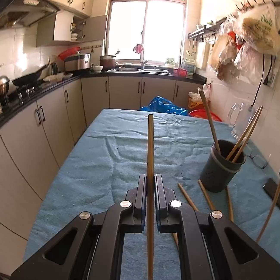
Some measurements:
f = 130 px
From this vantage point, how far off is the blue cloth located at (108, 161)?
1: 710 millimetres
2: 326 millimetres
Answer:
2
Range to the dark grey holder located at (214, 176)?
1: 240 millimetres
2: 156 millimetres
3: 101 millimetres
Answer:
1
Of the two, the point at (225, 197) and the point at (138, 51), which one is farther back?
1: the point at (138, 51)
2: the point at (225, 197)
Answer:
1
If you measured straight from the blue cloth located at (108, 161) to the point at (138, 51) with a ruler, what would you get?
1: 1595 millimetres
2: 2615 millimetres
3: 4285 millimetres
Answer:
1
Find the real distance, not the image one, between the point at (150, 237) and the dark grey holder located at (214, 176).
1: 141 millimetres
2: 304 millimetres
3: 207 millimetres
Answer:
3
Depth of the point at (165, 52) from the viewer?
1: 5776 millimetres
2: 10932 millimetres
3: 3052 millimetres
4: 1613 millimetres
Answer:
4
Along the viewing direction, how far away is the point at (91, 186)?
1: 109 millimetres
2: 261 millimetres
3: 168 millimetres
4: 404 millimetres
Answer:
2
